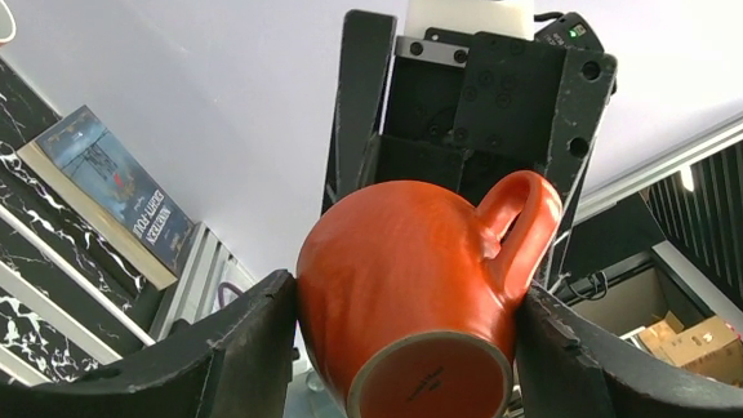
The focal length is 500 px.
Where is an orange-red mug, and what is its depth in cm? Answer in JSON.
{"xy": [414, 285], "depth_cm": 11.4}
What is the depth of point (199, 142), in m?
0.717
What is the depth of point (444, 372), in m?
0.112
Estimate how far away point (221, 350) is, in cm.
8.7
